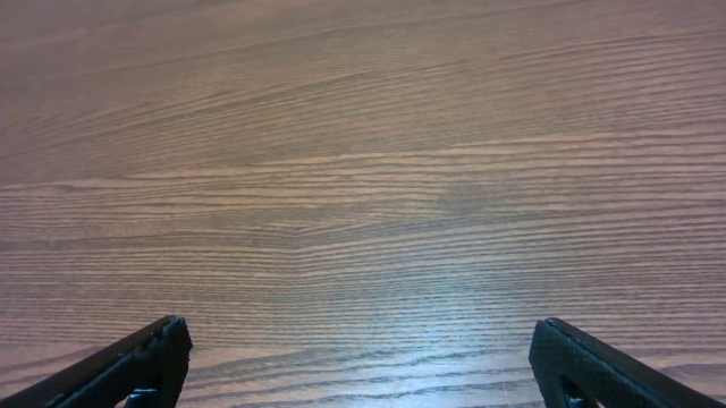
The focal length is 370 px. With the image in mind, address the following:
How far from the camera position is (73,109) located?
18.36 inches

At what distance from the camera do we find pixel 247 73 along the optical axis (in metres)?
0.438

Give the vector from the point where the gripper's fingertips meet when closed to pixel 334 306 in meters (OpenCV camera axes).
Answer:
(-0.017, 0.033, 0.146)

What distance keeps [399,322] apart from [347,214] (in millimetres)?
93

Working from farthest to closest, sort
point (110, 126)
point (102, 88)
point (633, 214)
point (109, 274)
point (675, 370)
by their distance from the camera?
point (102, 88)
point (110, 126)
point (109, 274)
point (633, 214)
point (675, 370)

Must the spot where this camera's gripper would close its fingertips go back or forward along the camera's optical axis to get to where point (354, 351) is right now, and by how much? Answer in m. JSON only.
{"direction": "forward", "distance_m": 0.127}

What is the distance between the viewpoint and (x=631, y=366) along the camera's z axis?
0.214ft

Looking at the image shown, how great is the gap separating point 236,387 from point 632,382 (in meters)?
0.217

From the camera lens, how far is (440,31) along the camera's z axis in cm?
41.4

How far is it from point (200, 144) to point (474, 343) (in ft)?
1.025

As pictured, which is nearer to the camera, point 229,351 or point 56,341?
point 229,351

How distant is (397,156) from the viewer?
31.0cm

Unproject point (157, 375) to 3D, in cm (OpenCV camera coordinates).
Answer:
(-4.5, 3.8, 8.1)

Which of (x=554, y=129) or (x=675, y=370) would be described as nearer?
(x=675, y=370)

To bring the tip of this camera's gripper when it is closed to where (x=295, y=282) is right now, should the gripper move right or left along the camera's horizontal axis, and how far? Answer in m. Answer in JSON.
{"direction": "left", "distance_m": 0.045}

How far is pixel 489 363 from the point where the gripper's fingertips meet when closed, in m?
0.142

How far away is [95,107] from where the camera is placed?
0.460 m

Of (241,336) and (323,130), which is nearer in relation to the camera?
(241,336)

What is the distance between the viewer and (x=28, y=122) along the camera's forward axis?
467mm

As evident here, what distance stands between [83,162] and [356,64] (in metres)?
0.314

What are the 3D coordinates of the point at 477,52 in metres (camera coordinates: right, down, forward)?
(0.121, -0.154, 0.377)

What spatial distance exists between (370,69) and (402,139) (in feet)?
0.386

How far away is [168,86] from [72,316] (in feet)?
0.961

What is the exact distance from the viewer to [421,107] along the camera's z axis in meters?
0.342

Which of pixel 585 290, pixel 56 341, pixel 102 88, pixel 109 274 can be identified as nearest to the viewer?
pixel 585 290

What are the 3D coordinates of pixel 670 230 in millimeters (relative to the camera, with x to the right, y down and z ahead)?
(195, 18, 228)

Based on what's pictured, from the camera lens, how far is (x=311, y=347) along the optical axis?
0.228 metres
